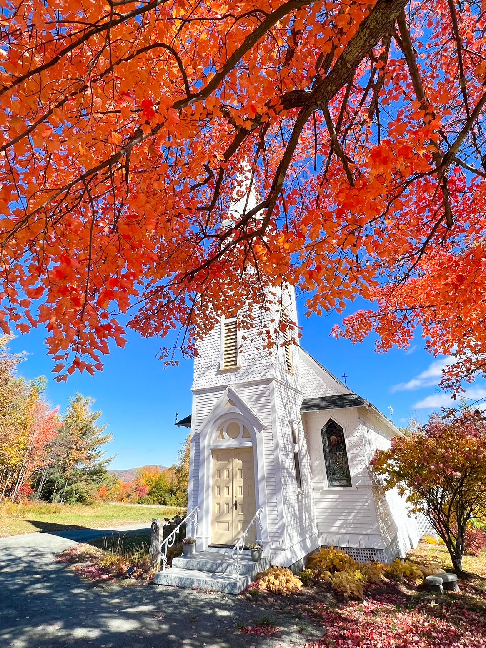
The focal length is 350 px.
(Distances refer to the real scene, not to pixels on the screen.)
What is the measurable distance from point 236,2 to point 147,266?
4.12m

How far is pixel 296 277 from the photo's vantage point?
497 cm

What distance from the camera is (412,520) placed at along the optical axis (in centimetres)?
1809

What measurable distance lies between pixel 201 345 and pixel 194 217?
7.20 metres

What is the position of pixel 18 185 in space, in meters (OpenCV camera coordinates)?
(-2.30, -1.44, 3.47)

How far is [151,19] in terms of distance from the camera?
349cm

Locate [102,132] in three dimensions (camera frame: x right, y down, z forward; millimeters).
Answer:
(-1663, -2281, 3931)

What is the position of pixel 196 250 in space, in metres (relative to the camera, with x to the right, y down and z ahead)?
(-0.93, -1.53, 6.96)

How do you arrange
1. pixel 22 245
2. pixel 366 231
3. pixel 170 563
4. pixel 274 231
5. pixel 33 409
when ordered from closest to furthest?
1. pixel 22 245
2. pixel 366 231
3. pixel 274 231
4. pixel 170 563
5. pixel 33 409

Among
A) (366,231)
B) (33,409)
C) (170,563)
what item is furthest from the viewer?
(33,409)

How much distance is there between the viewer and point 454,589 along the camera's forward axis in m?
9.39

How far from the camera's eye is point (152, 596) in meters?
8.53

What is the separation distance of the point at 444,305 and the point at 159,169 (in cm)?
644

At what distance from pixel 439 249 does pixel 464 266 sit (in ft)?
2.00

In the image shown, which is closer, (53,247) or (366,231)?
(53,247)

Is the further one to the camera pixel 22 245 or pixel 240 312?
pixel 240 312

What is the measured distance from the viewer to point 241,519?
10927 mm

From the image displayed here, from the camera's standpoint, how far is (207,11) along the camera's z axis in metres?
4.89

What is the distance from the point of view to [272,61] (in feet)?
17.2

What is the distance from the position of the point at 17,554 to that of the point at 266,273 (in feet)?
43.1

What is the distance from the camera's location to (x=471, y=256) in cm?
691

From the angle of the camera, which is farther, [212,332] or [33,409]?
[33,409]

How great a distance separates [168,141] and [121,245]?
203 centimetres
